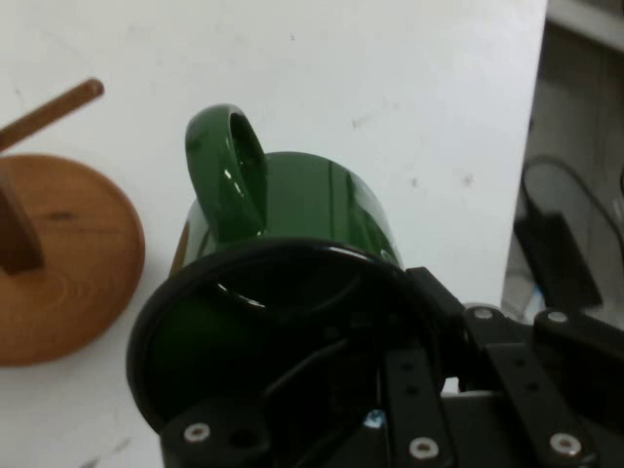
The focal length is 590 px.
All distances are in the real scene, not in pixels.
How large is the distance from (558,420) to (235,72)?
400 millimetres

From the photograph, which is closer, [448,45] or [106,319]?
[106,319]

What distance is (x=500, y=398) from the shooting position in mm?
117

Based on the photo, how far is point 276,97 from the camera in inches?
17.68

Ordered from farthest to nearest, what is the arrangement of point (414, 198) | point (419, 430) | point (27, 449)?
point (414, 198) → point (27, 449) → point (419, 430)

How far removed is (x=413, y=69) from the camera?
48.9 cm

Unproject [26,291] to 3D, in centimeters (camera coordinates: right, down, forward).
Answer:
(-16.5, 3.4, 34.5)

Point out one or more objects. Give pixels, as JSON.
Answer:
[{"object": "mug", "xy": [322, 210]}]

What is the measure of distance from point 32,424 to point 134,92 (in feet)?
0.769

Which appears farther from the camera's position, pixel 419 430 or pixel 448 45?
pixel 448 45

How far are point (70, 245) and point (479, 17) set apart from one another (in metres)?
0.398

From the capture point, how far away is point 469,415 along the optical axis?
0.370 feet

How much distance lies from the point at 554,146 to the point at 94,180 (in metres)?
1.021

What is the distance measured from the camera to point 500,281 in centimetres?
41.2

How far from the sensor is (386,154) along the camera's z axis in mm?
442

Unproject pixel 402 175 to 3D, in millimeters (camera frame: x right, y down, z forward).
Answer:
(66, -42, 435)

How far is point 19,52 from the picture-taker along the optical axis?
42.4 cm

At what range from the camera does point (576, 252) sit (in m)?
1.117
